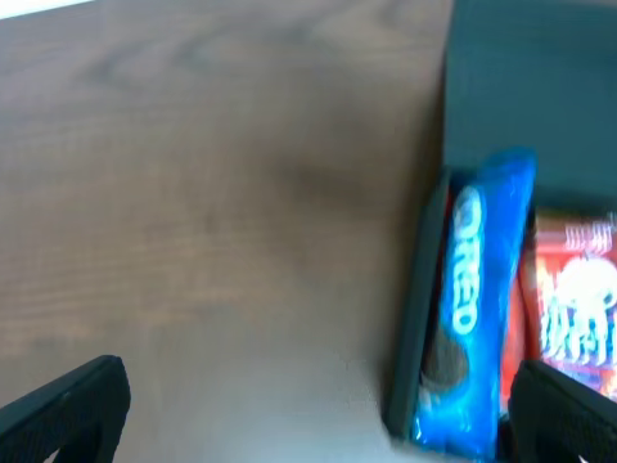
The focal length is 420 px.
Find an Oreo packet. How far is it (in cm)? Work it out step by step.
Pixel: (456, 409)
Endpoints: (439, 295), (507, 304)
Span in the image = sqrt((507 - 439)**2 + (304 - 295)**2) = 69 px
Physical span ~ 3.8 cm
Distance from the camera = focal length * physical span / span in the image = 420 * 3.8 / 69 = 23.1 cm
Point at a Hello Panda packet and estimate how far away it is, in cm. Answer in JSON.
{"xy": [582, 265], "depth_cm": 25.7}
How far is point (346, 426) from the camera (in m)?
0.310
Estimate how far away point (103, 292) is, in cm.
34.5
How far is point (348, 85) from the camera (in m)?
0.393
